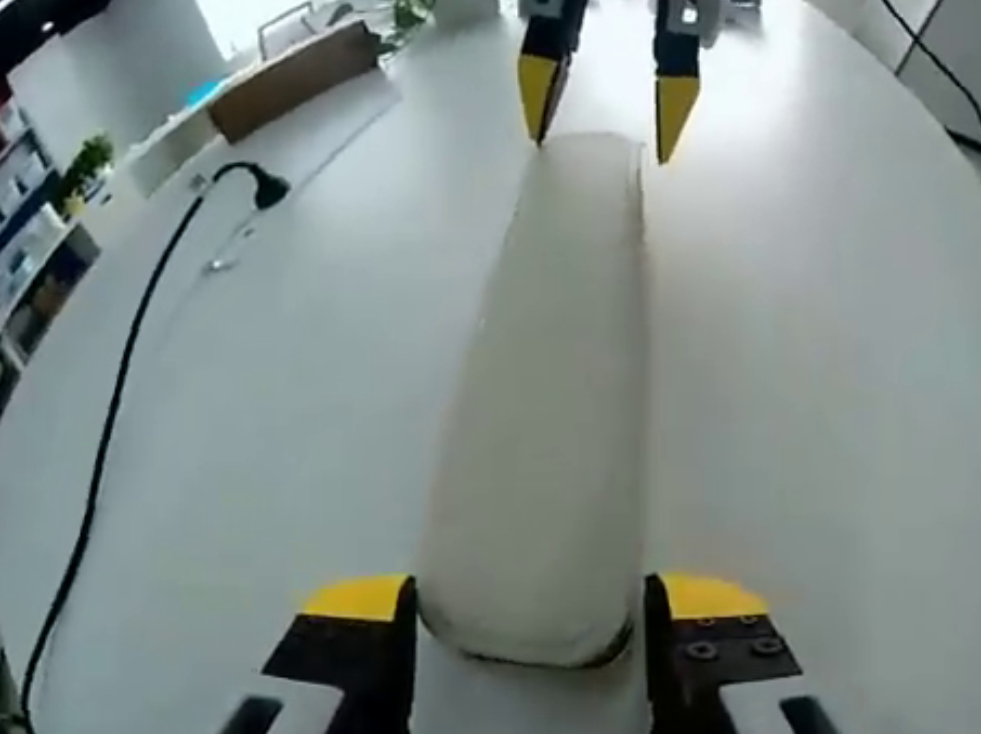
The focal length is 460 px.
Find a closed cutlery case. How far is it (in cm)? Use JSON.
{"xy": [548, 418], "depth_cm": 12.7}
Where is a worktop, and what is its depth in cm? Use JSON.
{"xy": [869, 386], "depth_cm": 14.6}
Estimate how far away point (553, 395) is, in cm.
13.1
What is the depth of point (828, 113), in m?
0.277
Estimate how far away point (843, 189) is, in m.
0.217
